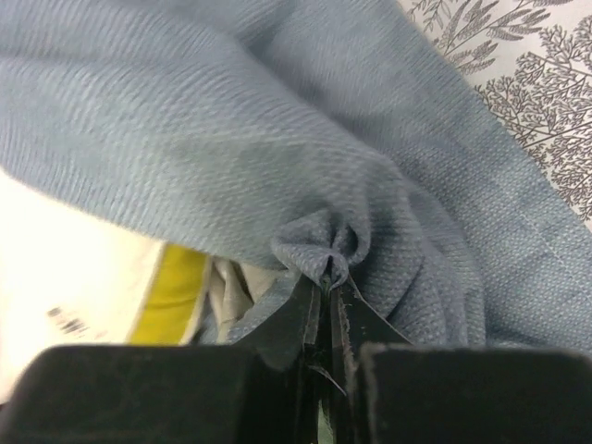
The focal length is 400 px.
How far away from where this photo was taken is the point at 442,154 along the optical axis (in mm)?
199

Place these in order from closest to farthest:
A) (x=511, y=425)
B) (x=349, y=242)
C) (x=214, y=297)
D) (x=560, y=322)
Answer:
(x=511, y=425) → (x=349, y=242) → (x=560, y=322) → (x=214, y=297)

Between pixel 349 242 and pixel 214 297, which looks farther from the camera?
pixel 214 297

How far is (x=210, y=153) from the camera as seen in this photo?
13.9cm

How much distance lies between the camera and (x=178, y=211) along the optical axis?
149mm

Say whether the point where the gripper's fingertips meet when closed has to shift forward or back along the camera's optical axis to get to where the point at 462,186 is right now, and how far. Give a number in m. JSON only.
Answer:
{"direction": "forward", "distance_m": 0.047}

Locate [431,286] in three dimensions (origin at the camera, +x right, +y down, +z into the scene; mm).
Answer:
(52, 25, 149)

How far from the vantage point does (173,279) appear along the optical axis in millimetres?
198

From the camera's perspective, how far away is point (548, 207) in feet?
0.615

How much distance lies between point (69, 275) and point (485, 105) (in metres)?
0.219

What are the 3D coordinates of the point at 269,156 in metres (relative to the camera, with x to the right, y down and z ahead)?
(-0.009, -0.023, 0.140)

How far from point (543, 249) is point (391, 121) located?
0.099 m

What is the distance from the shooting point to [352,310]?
0.097 m

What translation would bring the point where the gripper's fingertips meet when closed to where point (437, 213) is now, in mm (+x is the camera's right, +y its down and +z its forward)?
(56, -24, 38)

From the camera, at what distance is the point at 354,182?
14.2 cm

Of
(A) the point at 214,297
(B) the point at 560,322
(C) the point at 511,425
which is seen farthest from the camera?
(A) the point at 214,297

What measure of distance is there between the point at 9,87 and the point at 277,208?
0.105 meters

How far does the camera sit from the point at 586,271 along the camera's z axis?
0.589ft

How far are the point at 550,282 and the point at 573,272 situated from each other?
0.038 feet

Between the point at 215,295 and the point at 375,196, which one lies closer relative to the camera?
the point at 375,196

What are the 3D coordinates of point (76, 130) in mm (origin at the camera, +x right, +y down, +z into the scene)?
(-76, -32, 146)

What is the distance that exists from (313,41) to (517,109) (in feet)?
0.372

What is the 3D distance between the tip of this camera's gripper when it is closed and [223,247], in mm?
41

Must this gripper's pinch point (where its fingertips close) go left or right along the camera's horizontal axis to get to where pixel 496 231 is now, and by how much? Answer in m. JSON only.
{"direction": "right", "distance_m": 0.088}

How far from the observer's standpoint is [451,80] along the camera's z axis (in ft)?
0.665

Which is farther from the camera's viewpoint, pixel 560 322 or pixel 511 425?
pixel 560 322

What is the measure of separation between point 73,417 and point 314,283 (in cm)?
9.3
